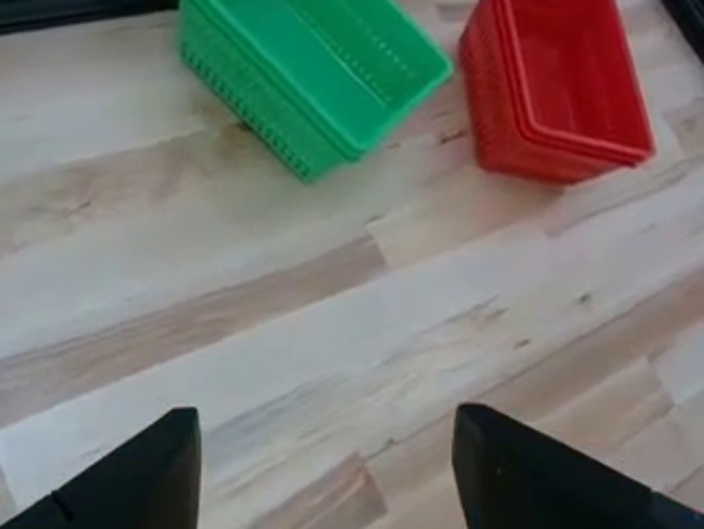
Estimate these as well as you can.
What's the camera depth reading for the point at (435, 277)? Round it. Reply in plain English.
It's about 49 cm away.
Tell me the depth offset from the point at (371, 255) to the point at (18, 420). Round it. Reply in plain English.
Depth difference is -15 cm.
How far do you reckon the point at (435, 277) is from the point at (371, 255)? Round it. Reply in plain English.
I'd say 5 cm.
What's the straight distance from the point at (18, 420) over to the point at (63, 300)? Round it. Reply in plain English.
I get 7 cm.
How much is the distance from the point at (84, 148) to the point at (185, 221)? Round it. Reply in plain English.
Estimated: 7 cm.
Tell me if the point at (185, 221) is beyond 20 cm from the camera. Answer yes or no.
Yes.
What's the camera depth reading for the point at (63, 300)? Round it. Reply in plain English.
Roughly 36 cm.
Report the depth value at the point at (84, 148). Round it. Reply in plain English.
It's roughly 41 cm from the lens.
